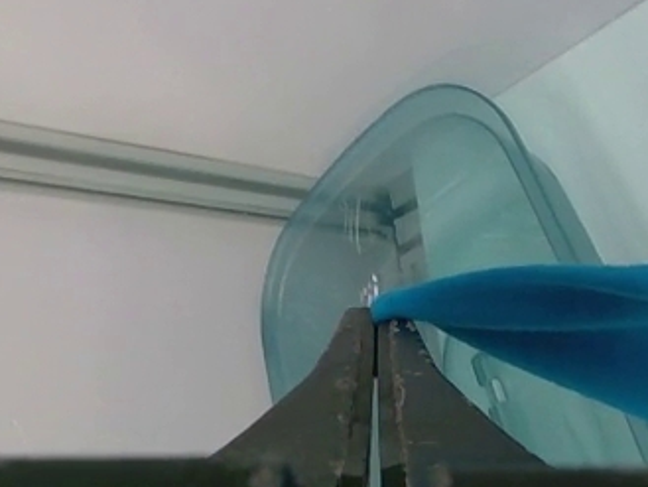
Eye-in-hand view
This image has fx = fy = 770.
Prompt: What is the distance between the camera and the spot at column 111, row 265?
[A] 338 mm
[B] 746 mm
[C] 502 mm
Response: C

Prompt: Estimate the camera's range to the spot at column 140, row 164.
[A] 258 mm
[B] 130 mm
[C] 509 mm
Response: C

Prompt: Given 300 mm, is the spot at column 333, row 275 nearer the camera than that?
[A] Yes
[B] No
Response: B

Prompt: Is it the spot at column 635, row 146 or the spot at column 87, row 450 that's farther from the camera?
[A] the spot at column 87, row 450
[B] the spot at column 635, row 146
Response: A

